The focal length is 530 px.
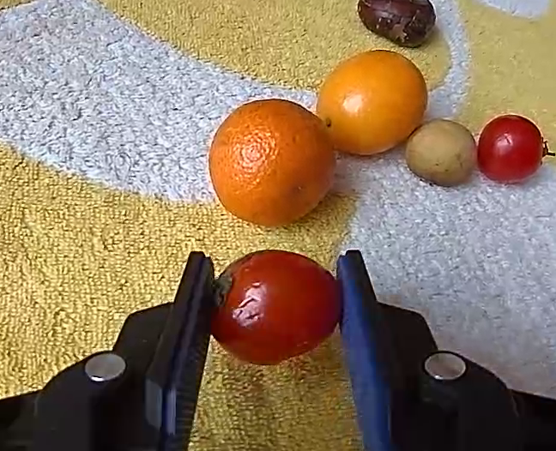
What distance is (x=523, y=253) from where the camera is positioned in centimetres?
19.4

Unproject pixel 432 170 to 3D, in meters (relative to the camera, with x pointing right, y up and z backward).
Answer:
(0.058, 0.020, -0.191)

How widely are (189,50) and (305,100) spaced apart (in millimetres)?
54

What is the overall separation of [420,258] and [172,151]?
9.5 centimetres

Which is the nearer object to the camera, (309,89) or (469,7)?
(309,89)

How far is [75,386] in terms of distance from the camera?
0.250ft

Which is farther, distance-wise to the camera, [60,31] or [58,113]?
[60,31]

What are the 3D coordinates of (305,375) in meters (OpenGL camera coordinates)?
(0.008, -0.043, -0.147)

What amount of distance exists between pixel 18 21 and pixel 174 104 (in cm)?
8.4

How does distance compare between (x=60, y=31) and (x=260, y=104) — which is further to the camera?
(x=60, y=31)

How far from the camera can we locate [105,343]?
0.452 feet

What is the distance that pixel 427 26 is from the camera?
0.24 m

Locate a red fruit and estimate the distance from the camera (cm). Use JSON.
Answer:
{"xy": [275, 305], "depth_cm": 11.0}

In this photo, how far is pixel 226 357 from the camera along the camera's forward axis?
0.14 meters

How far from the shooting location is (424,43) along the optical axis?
0.850 ft

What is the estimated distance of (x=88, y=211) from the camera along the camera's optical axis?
16.0 cm

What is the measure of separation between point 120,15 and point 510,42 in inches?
8.83

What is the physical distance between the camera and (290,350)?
0.12 meters
